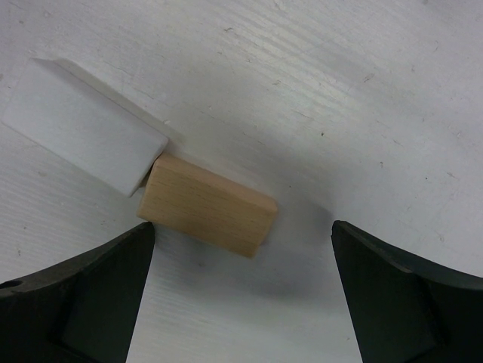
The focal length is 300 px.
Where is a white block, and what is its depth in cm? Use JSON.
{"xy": [54, 109], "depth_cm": 11.7}
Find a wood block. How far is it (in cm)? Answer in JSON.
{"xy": [186, 198], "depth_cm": 12.9}
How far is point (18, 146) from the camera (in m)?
0.134
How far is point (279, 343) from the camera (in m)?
0.180
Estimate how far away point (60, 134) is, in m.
0.120
